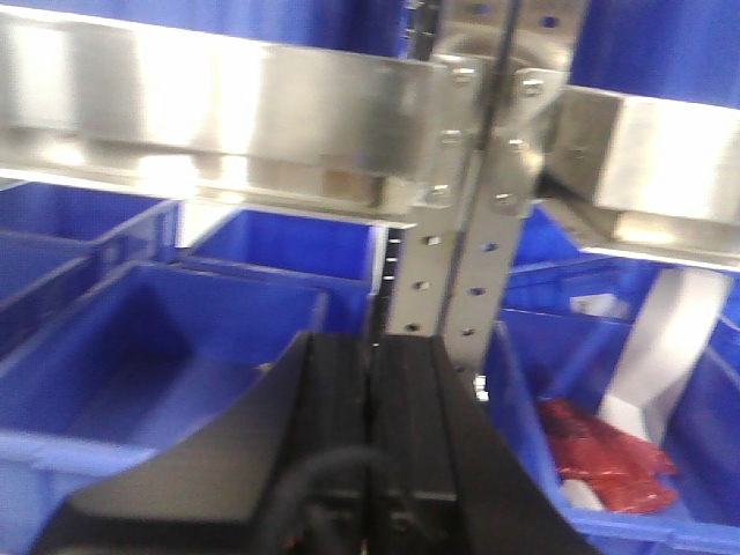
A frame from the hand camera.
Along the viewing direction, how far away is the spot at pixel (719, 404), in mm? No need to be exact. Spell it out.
Eight hundred seventy-six millimetres

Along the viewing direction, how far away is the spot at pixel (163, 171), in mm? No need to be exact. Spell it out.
Three hundred sixty-six millimetres

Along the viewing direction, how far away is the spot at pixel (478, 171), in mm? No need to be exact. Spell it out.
Four hundred ninety millimetres

